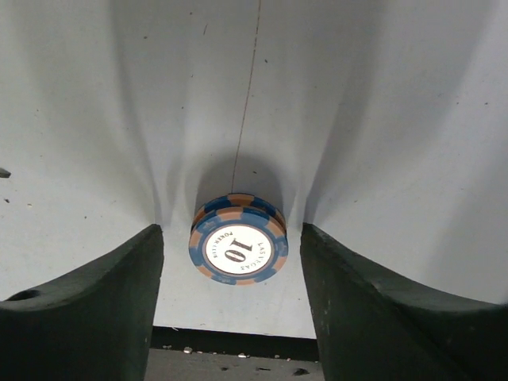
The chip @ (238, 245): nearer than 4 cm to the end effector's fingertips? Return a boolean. True
